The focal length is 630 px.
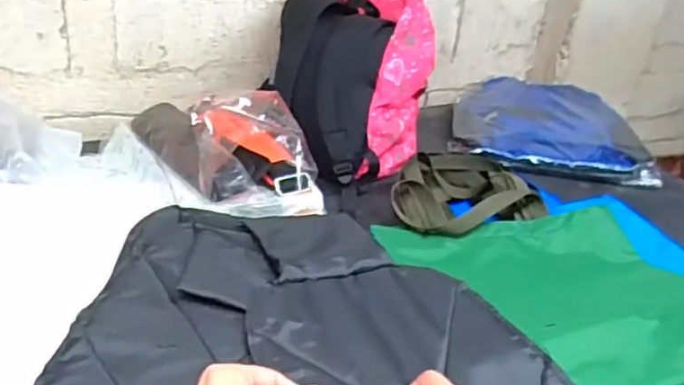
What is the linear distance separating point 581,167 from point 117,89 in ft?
2.831

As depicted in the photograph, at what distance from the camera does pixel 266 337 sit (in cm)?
63.5

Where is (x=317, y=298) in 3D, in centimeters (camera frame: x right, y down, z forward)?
(-2.8, 11.8, 69.7)

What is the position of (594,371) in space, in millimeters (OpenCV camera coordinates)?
(265, 188, 670)

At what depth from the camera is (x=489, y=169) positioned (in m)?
1.060

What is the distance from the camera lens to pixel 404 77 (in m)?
1.062

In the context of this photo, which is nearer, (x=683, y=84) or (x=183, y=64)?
(x=183, y=64)

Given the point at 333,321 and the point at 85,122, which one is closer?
the point at 333,321

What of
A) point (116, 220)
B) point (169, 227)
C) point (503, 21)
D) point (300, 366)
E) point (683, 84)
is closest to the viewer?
point (300, 366)

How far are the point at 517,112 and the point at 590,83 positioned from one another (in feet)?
1.075

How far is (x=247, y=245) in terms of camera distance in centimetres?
75.7

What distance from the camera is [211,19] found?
1.175m

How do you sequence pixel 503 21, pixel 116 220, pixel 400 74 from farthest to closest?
pixel 503 21 → pixel 400 74 → pixel 116 220

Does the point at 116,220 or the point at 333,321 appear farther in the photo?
the point at 116,220

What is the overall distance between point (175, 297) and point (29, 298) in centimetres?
18.4

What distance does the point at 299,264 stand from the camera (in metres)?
0.732

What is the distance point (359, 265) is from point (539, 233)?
325 millimetres

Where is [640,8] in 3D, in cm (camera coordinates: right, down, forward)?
(68.5, -42.2, 151.8)

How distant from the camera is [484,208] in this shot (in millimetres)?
931

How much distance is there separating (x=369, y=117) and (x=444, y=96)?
0.526 metres

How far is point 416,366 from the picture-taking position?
2.116 feet

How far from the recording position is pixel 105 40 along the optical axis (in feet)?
3.601

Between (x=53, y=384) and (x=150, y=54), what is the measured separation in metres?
0.737
